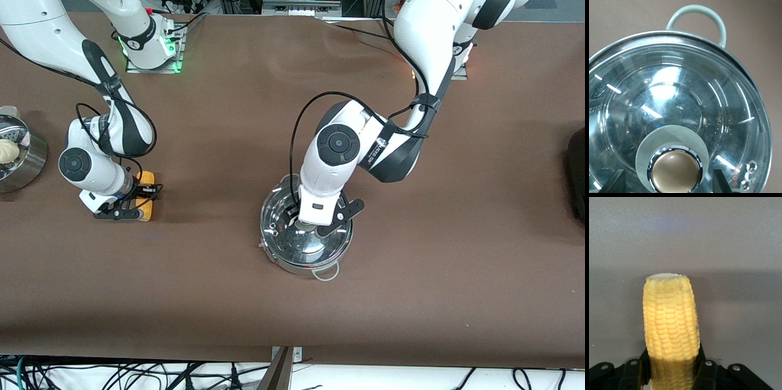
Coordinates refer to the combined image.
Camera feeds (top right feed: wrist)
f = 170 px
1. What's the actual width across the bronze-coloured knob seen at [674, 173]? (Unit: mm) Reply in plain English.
To grasp the bronze-coloured knob seen at [674, 173], the gripper must open about 39 mm.
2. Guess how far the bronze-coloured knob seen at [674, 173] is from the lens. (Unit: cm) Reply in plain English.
In camera coordinates, the bronze-coloured knob seen at [674, 173] has a depth of 13.4 cm.
